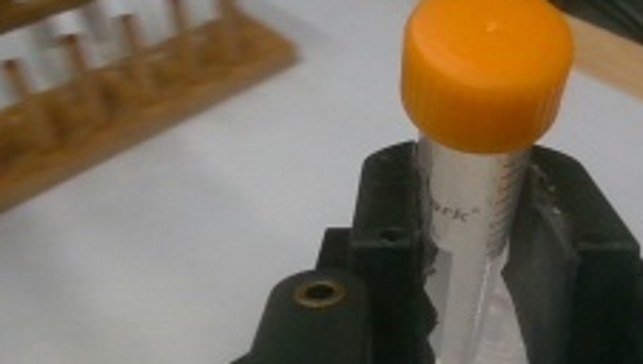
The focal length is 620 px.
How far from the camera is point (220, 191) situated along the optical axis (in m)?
0.35

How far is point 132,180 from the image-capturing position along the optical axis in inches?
14.25

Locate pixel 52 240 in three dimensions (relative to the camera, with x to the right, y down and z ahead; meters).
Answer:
(-0.134, 0.029, 0.334)

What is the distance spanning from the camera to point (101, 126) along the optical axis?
0.37 metres

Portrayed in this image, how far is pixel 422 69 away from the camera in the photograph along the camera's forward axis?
62 mm

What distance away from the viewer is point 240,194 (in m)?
0.35

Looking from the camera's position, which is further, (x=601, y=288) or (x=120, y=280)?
(x=120, y=280)

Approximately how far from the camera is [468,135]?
0.210 ft

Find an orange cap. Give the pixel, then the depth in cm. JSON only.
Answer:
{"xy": [487, 66], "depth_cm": 5.9}

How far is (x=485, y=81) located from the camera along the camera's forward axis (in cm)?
5.8

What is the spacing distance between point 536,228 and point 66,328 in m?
0.26

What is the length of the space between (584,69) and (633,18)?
4.547 feet

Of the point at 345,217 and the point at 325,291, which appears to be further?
the point at 345,217

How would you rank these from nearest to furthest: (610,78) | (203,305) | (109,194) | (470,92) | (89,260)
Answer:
1. (470,92)
2. (203,305)
3. (89,260)
4. (109,194)
5. (610,78)

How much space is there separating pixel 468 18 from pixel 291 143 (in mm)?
315

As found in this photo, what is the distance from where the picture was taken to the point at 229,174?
1.178 ft

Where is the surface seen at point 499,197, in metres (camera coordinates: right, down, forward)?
(0.023, 0.002, 0.078)
